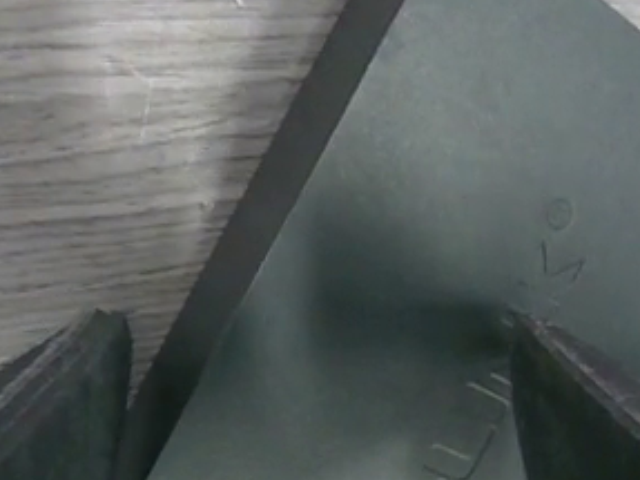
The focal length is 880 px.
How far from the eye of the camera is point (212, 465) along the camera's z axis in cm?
13.8

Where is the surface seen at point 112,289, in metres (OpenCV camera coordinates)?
(-0.036, 0.008, 0.152)

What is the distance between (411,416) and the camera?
0.488ft

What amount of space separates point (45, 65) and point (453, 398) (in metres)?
0.088

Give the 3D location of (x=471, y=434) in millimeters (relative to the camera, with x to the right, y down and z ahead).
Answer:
(27, 34, 154)

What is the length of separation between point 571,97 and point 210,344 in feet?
0.240

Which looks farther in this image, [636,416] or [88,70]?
[88,70]

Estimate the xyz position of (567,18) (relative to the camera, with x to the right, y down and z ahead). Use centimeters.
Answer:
(4.1, -3.7, 14.5)

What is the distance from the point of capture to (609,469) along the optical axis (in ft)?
0.327

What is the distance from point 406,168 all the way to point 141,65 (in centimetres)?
4.8

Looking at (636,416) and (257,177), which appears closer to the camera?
(636,416)

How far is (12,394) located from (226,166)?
0.204 feet

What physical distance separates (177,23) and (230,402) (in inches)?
2.50

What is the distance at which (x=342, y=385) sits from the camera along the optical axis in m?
0.143

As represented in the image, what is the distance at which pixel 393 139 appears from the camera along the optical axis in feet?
0.453

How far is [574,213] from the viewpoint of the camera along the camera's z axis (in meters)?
0.152

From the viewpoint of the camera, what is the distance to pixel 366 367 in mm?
144

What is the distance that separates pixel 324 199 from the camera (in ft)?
0.447

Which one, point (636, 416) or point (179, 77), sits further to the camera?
point (179, 77)

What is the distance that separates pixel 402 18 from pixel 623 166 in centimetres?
5.0

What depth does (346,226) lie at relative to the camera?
0.453 ft
